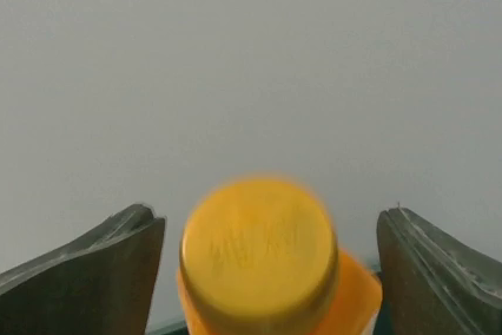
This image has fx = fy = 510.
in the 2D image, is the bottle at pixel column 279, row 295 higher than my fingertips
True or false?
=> false
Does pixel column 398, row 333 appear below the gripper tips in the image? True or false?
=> true
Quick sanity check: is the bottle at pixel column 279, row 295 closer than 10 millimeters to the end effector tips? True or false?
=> false
